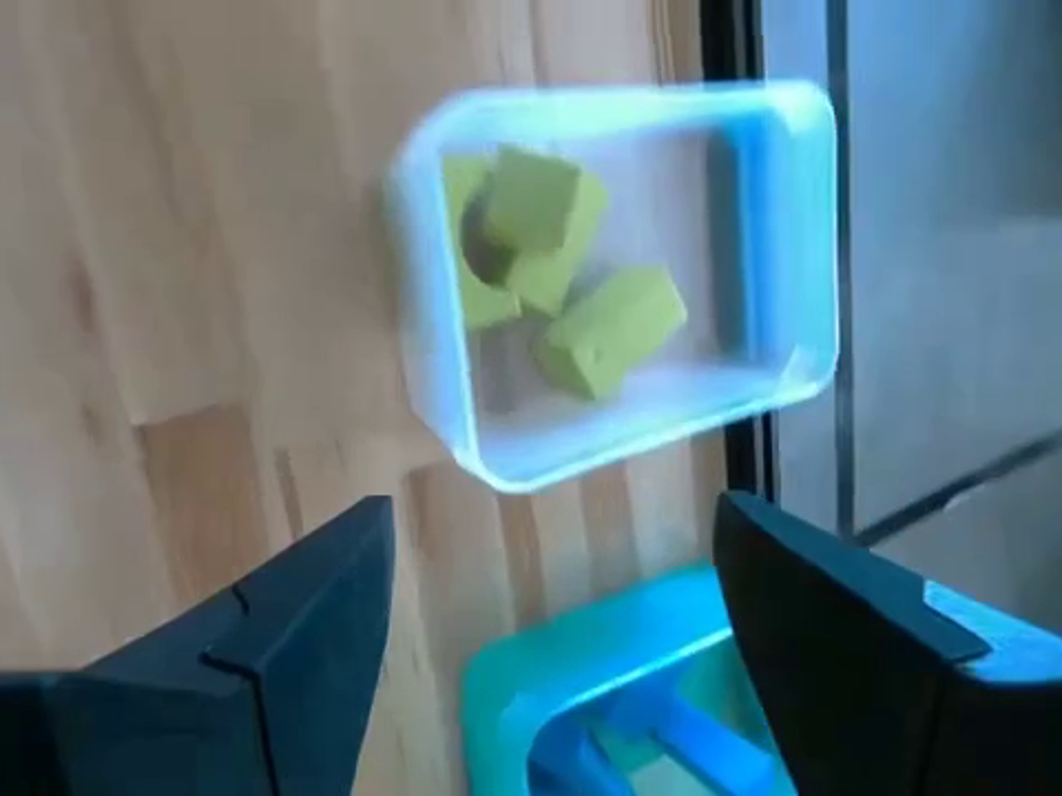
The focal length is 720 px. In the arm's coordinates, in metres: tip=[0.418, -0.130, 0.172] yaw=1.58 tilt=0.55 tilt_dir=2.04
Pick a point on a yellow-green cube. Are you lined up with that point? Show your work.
Yellow-green cube: at (620, 321)
Spot straight below the gripper: (284, 397)
Error right in the picture ≈ 0.136 m
Error up in the picture ≈ 0.028 m
Picture right, in the arm's axes = (cos(yaw), sin(yaw)) = (cos(1.58), sin(1.58)) = (-0.009, 1.000)
Picture up, in the arm's axes = (-sin(yaw), cos(yaw)) = (-1.000, -0.009)
Move = error right × picture right + error up × picture up = 0.136 × (-0.009, 1.000) + 0.028 × (-1.000, -0.009) = (-0.029, 0.136) m
Goal = tip + move = (0.418, -0.130) + (-0.029, 0.136) = (0.389, 0.006) m
Distance to move = √((-0.029)² + 0.136²) = 0.139 m
Lined up (within 0.02 m)? 0.139 ≥ 0.02, so no
